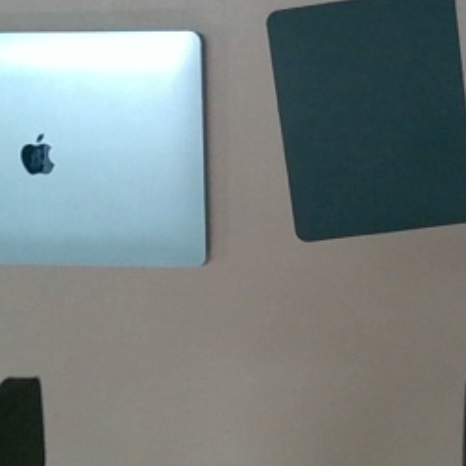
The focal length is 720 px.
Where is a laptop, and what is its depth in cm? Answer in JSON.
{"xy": [30, 148], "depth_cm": 64.5}
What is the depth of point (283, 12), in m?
0.626
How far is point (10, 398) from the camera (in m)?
0.137
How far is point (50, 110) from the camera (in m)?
0.638
